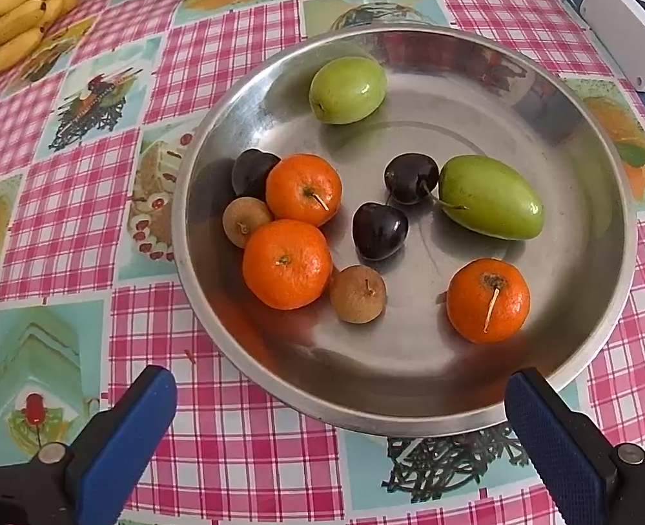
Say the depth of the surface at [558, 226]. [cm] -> Close to 18.6 centimeters.
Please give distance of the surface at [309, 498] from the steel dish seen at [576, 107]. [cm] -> That's roughly 24.4 centimeters.
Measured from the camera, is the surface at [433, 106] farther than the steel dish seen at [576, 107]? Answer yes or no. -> Yes.
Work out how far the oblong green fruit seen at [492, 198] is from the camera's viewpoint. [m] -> Somewhere near 0.165 meters.
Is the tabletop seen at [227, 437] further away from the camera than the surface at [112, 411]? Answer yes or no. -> Yes.
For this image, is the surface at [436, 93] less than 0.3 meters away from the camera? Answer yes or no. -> Yes.
